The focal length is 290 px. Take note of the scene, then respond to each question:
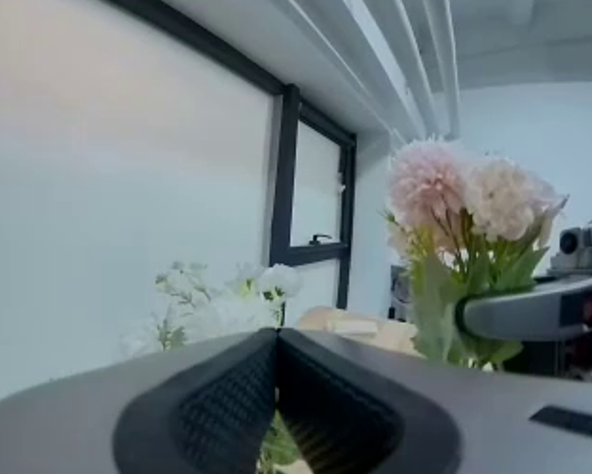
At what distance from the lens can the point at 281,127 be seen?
1.349m

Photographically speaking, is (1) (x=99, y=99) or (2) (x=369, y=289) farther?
(2) (x=369, y=289)

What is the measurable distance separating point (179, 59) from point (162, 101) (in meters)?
0.186

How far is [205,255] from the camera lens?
3.631ft

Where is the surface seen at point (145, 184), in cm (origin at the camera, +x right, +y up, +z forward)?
(-48.7, 15.9, 83.9)

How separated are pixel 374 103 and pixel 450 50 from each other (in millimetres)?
571

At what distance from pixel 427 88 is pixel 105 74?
1.853 metres

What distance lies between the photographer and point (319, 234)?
1.865 m

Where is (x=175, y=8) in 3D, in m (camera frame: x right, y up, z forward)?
(-0.409, 0.777, 0.736)

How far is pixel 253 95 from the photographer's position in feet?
4.015

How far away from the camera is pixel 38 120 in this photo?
20.92 inches

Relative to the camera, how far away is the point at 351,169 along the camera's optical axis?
6.909ft

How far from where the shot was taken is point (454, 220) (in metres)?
0.172

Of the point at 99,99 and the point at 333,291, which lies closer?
the point at 99,99

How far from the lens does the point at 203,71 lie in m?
0.959

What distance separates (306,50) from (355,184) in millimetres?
1236

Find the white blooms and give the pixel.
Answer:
[213,300]

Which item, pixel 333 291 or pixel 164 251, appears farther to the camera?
pixel 333 291
